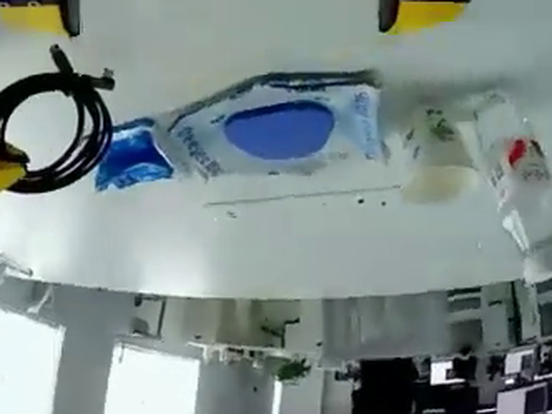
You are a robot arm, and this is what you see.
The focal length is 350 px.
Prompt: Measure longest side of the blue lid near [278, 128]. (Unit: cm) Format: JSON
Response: {"estimate_cm": 10.9}

